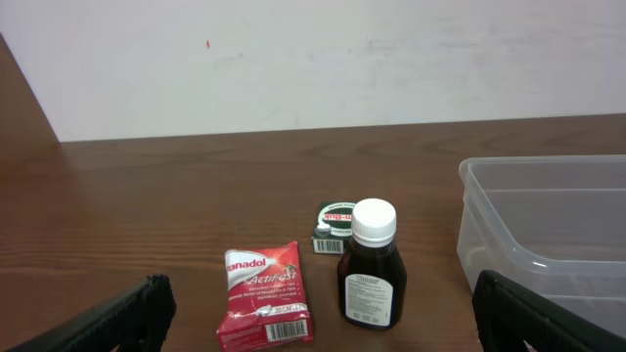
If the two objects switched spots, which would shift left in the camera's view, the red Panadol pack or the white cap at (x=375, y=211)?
the white cap
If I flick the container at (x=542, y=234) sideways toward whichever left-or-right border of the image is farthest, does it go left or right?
left
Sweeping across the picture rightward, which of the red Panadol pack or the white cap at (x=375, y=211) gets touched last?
the white cap
